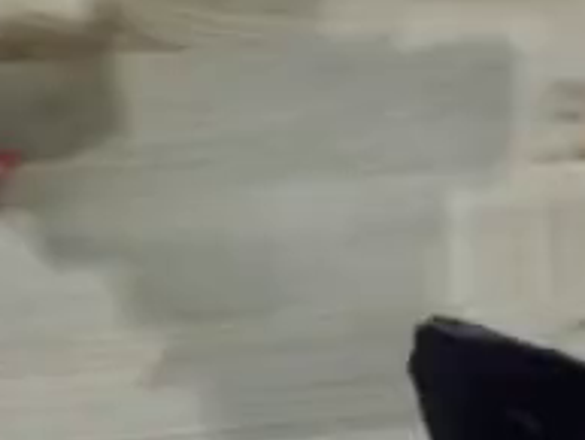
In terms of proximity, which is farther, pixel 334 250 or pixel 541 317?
pixel 541 317

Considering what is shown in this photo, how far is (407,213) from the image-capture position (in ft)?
1.215

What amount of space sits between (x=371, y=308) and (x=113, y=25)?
0.128 m

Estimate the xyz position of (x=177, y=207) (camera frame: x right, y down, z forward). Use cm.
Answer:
(-3.7, -0.4, 35.2)

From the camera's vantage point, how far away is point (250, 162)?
352 mm

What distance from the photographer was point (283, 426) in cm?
38.5

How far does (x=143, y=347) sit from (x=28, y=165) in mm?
73

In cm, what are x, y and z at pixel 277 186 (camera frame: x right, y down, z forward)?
(-0.6, -1.1, 35.7)

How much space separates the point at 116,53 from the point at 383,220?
0.103 meters

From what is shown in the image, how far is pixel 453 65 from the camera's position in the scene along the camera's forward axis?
0.358m

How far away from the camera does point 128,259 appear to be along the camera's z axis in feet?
1.160

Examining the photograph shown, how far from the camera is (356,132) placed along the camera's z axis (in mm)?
357

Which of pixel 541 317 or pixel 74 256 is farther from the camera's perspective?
pixel 541 317

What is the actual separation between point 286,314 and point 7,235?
9.6 centimetres

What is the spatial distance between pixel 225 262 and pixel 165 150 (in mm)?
43

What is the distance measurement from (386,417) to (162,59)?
0.149 metres

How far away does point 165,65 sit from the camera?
33.7 centimetres

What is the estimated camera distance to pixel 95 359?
1.185ft

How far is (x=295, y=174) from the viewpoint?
1.172 ft

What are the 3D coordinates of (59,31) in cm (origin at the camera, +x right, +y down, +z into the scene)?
(-7.0, -5.6, 32.6)
